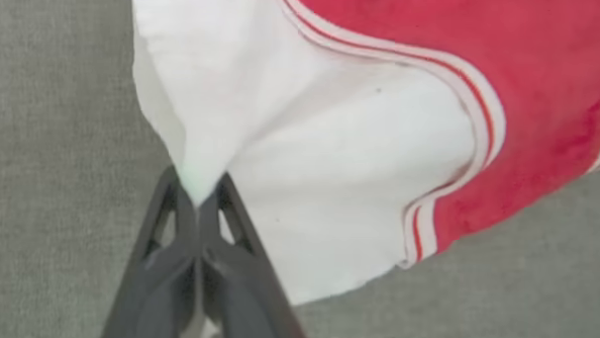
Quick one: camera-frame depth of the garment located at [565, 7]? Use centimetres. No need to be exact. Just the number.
24

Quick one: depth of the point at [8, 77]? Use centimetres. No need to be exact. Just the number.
21

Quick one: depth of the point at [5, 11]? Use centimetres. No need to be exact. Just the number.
22

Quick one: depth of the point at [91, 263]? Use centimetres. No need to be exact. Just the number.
20

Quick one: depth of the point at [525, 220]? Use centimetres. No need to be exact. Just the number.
25

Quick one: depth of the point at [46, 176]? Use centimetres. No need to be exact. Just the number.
20

